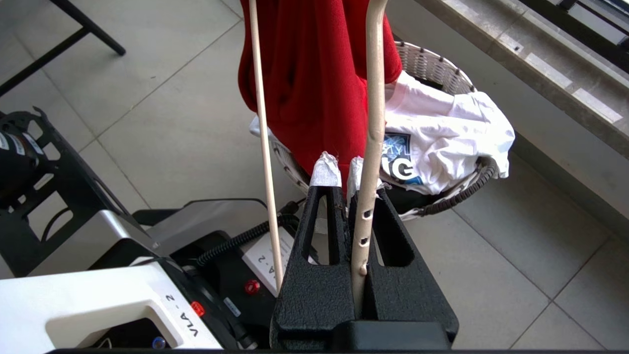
distance to the point at (608,44) minus distance to the point at (76,305)	0.316 m
lens-to-point at (22,250) distance	0.439 m
camera range to the point at (77,78)	1.069 m
more distant of the point at (580,276) / the point at (244,317)	The point at (580,276)
depth at the point at (515,211)	0.828 m
3D dist the point at (22,250) to the point at (515,211)	0.995 m
